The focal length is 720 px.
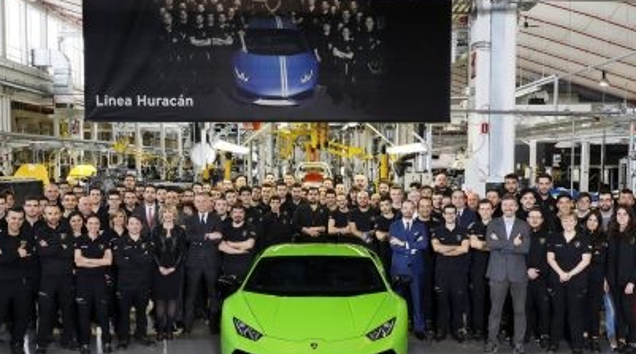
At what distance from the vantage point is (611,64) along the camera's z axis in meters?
22.8

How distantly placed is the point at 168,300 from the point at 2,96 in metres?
18.7

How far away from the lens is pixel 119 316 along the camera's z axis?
692 cm

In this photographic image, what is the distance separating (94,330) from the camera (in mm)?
7547

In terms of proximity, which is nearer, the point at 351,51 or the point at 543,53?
the point at 351,51

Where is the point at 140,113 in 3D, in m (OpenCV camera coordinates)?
(-2.00, -0.71, 8.31)

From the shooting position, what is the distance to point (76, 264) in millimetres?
6605

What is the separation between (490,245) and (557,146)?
2848 centimetres

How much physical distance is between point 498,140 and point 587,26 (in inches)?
430

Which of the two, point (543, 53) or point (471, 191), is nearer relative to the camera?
point (471, 191)

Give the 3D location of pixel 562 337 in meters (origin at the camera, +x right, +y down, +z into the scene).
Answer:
(2.45, 1.61, 7.02)

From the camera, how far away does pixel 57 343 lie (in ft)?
23.0

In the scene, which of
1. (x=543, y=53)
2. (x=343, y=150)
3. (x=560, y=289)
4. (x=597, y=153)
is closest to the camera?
(x=560, y=289)

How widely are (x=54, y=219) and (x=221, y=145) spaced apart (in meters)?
10.2

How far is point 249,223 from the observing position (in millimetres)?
7801

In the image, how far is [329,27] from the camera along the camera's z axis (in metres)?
8.40

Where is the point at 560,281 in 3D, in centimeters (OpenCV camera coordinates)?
(224, 97, 648)

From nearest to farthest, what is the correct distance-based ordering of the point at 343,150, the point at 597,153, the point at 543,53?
the point at 343,150, the point at 543,53, the point at 597,153

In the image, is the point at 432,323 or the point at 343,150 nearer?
the point at 432,323

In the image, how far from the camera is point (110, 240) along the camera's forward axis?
6.81m

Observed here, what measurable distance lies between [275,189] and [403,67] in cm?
224

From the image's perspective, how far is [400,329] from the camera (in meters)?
5.47

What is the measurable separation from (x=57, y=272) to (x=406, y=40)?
452cm
